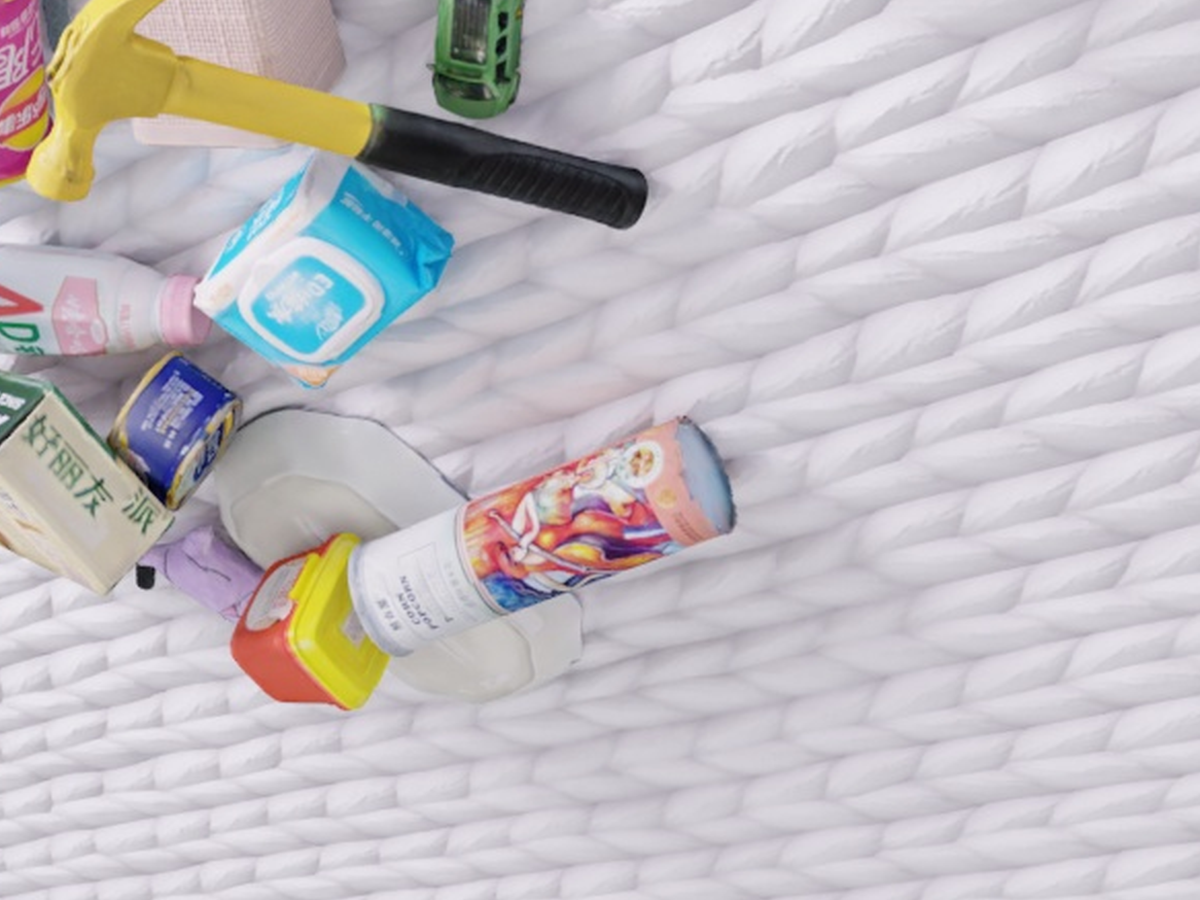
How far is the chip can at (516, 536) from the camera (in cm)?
105.9
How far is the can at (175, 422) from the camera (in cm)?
110.0
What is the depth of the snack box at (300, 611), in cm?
113.4
